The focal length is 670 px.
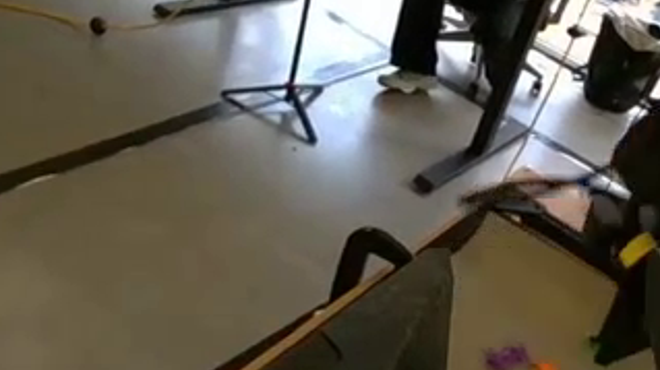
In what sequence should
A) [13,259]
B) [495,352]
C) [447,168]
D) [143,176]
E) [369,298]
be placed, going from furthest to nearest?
[447,168]
[143,176]
[13,259]
[495,352]
[369,298]

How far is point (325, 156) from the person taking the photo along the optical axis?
91.34 inches

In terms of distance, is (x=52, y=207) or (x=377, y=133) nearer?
(x=52, y=207)

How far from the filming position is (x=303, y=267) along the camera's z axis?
187.6 cm

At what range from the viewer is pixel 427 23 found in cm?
263.0

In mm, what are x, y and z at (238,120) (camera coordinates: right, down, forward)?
(-292, -219, 2369)

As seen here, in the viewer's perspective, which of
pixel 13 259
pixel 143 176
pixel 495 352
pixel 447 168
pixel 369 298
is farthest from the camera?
pixel 447 168

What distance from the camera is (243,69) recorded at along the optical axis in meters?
2.663

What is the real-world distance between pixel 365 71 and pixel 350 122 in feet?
1.408

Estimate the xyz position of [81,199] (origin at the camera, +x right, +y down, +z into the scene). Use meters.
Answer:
(-0.636, 0.035, 1.934)

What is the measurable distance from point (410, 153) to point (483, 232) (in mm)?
1700

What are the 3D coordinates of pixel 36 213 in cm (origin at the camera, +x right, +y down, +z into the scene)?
(-71.7, 7.0, 185.8)

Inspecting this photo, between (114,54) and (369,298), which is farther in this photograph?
(114,54)

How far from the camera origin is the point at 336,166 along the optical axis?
227.4 cm

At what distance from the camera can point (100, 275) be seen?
1741 millimetres

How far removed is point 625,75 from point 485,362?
8.868 feet

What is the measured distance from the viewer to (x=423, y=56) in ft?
8.974

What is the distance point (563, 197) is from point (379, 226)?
1255mm

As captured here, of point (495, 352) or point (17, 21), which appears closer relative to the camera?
point (495, 352)

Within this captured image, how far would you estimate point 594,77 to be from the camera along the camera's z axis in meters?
3.019

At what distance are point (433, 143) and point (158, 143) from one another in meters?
0.959

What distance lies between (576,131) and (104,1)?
2006 millimetres

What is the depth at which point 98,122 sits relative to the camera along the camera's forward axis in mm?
2218
